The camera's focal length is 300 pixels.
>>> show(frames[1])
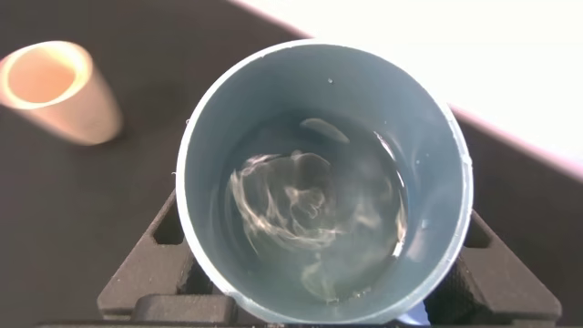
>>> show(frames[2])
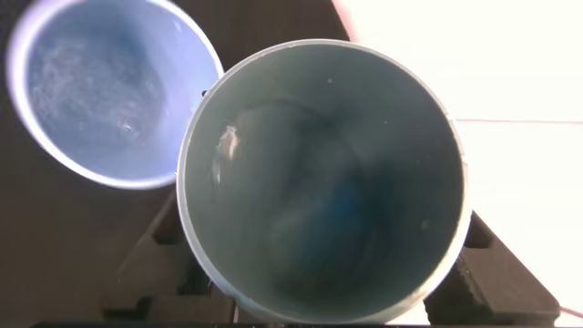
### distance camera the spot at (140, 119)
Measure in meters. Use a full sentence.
The depth of the spot at (140, 119) is 0.188 meters.

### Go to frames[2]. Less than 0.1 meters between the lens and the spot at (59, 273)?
no

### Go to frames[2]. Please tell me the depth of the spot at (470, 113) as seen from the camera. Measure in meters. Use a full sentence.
From the lens, the spot at (470, 113) is about 0.386 meters away.

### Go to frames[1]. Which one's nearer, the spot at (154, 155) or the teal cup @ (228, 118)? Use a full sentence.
Between the teal cup @ (228, 118) and the spot at (154, 155), the nearer to the camera turns out to be the teal cup @ (228, 118).

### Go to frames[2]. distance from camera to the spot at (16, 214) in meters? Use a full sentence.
Seen from the camera, the spot at (16, 214) lies at a depth of 0.175 meters.

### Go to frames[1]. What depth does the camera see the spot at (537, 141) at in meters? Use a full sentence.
The camera is separated from the spot at (537, 141) by 0.408 meters.

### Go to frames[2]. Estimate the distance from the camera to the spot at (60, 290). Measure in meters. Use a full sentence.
The distance from the camera to the spot at (60, 290) is 0.195 meters.

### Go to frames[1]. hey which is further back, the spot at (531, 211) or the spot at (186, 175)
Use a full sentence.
Between the spot at (531, 211) and the spot at (186, 175), the one lying at greater depth is the spot at (531, 211).

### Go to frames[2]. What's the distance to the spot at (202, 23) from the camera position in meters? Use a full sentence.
As far as I can tell, the spot at (202, 23) is 0.239 meters from the camera.

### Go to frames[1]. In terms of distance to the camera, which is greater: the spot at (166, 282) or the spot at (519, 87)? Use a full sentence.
Between the spot at (166, 282) and the spot at (519, 87), the one lying at greater depth is the spot at (519, 87).

